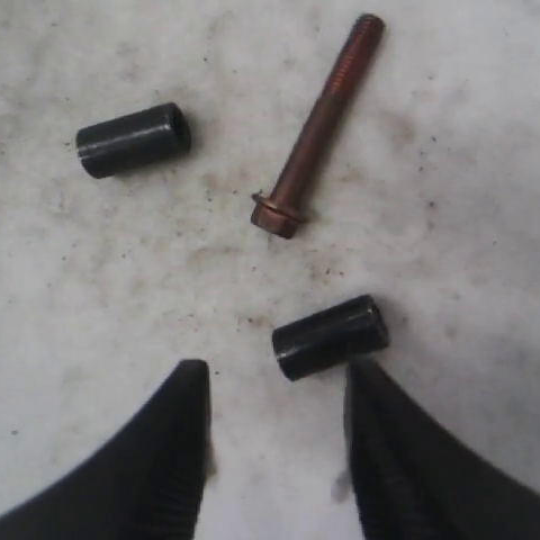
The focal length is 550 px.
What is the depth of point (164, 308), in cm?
19.6
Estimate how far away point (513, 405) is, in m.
0.17
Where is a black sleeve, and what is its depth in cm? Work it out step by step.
Position in the image: (330, 334)
Edge pixels: (275, 357), (383, 318)
Size in pixels = sqrt((383 - 275)^2 + (357 - 318)^2) = 115 px
Actual size: about 3.6 cm
Distance = focal length * actual size / size in pixels = 550 * 3.6 / 115 = 17.2 cm
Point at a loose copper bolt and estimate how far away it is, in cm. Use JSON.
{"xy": [315, 124], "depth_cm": 17.3}
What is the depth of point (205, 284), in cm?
19.2
